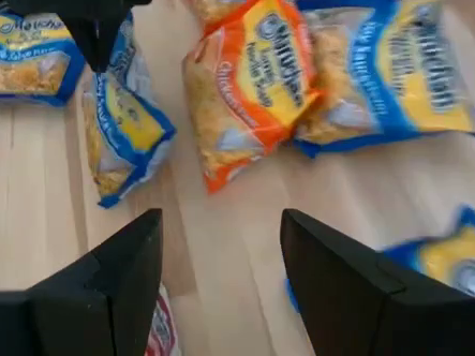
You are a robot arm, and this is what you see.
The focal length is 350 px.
Does the orange Maruchan noodle packet at x=249, y=71 fit in 21 cm of space side to side? Yes or no?
yes
Compute the norm of the vector from the orange Maruchan noodle packet at x=249, y=71 to the blue packet at x=30, y=65. (in centimetres)
24.2 cm
Could you estimate how far the blue packet at x=30, y=65 is from the camera in centimetres?
37.2 cm
